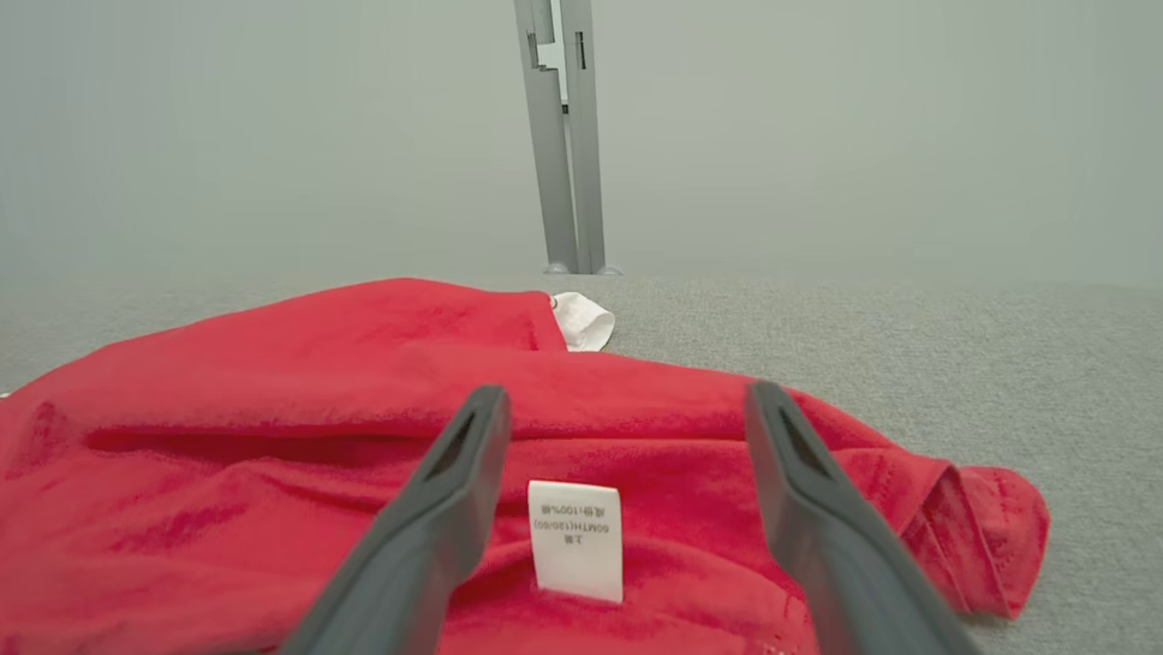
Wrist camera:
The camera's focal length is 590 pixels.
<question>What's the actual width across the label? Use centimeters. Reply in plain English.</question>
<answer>Roughly 2.5 centimeters.</answer>
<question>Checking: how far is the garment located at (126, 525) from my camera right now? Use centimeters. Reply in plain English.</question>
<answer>Depth: 21.9 centimeters.</answer>
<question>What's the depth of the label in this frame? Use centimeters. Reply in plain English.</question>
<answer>Maybe 15.9 centimeters.</answer>
